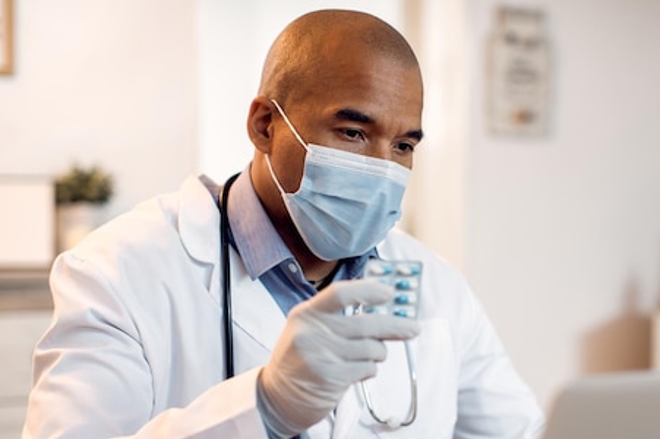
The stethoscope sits 8 feet from the camera.
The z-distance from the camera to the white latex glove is 7 feet.
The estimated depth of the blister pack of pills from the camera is 7 feet.
